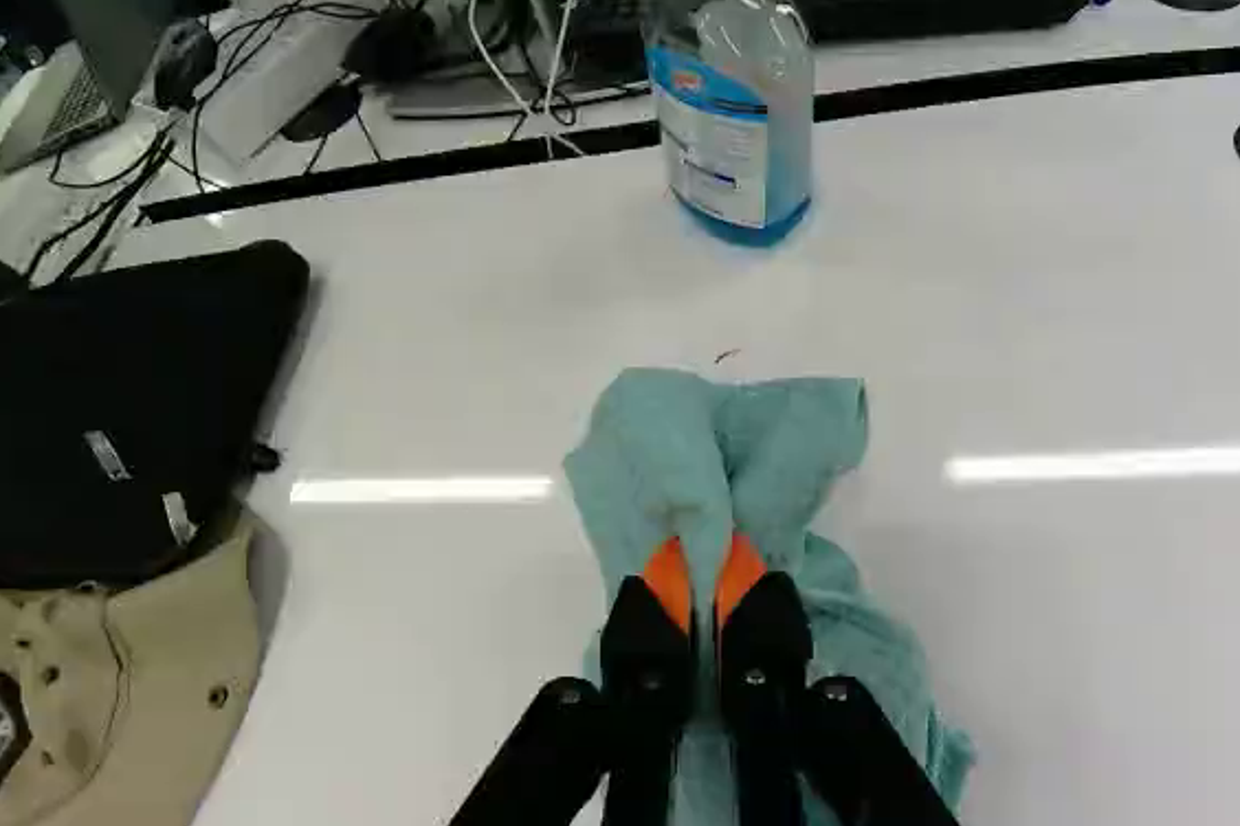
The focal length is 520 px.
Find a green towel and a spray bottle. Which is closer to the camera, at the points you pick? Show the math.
Green towel: pixel (781, 431), depth ~ 16.3 cm
Spray bottle: pixel (731, 117), depth ~ 30.3 cm
Comparison: 16.3 < 30.3
Closer to the camera: green towel
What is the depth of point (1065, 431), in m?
0.30
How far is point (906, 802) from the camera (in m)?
0.10
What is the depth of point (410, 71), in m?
0.50
